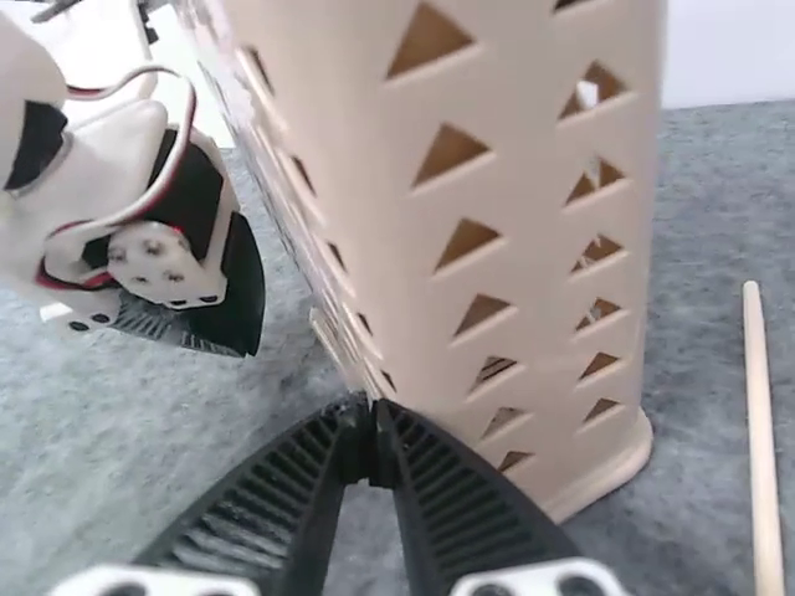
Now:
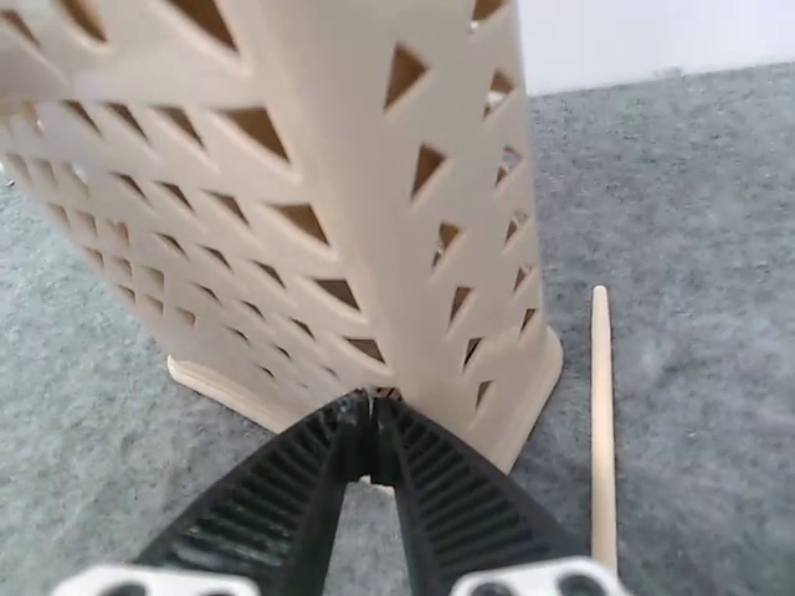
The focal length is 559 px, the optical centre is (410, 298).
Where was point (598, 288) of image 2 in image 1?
[746, 285]
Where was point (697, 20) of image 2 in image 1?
out of view
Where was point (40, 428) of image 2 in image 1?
[205, 365]
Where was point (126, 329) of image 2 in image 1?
[278, 289]
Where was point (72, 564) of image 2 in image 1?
hidden
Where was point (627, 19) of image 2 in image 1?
[775, 39]
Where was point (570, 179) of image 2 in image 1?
[713, 185]
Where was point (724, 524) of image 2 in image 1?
out of view
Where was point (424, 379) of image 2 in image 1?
[617, 325]
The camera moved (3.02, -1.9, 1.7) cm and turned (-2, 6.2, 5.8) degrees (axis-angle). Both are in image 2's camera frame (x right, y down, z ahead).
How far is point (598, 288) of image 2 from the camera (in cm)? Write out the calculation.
Same point in image 1: (746, 285)
Lens distortion: small
Corrected for the turn = (746, 285) rotated by (2, -6.2, -5.8) degrees = (665, 238)
Disparity in x = 665 - 598 = 67 px
Pixels from centre = 665 - 410 = 255 px
Depth = (focal length * move right - pixels from centre * move ahead) / disparity = (559 * 3.02 - 255 * 1.7) / 67 = (1688.18 - 433.5) / 67 = 1254.68 / 67 = 18.7 cm
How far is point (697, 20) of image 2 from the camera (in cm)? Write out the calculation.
Same point in image 1: out of view, so can't triangulate
Estimated depth ~ 25.9 cm
